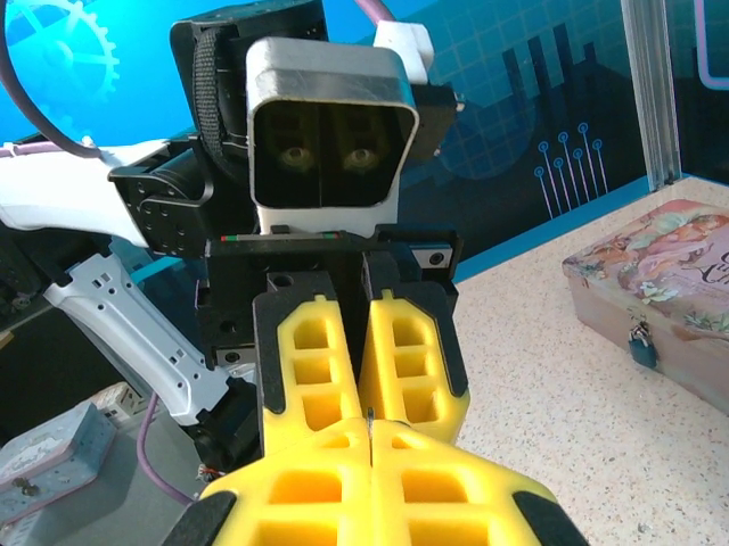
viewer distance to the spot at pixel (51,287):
0.396 meters.
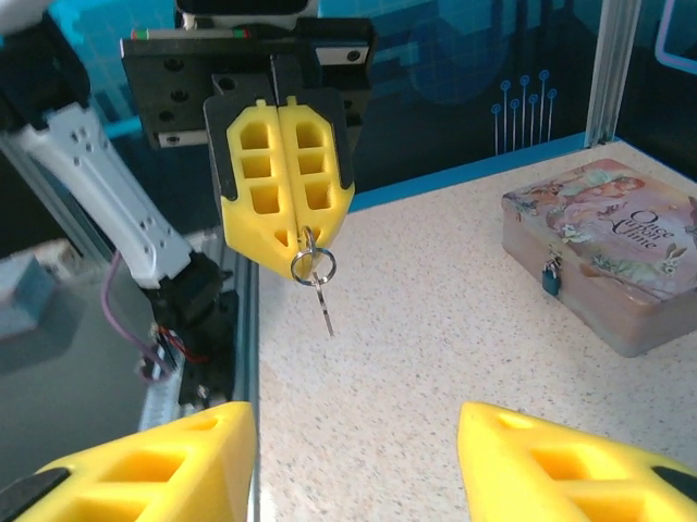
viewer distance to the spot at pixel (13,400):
0.599 meters.
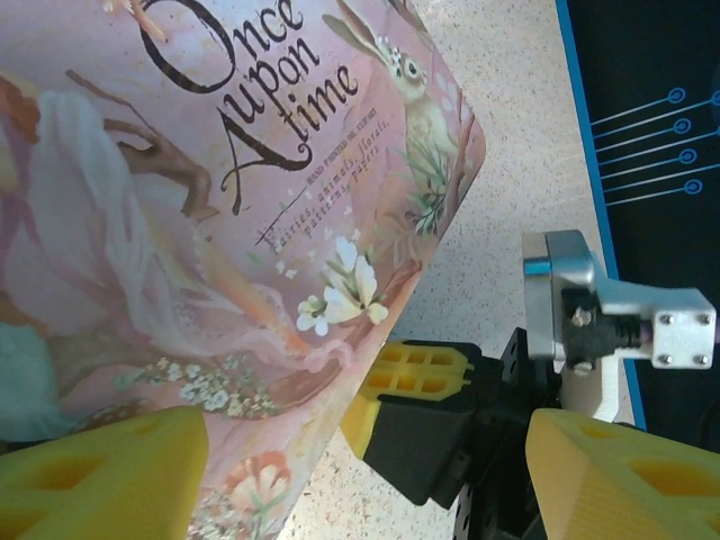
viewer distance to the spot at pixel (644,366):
0.582 meters.
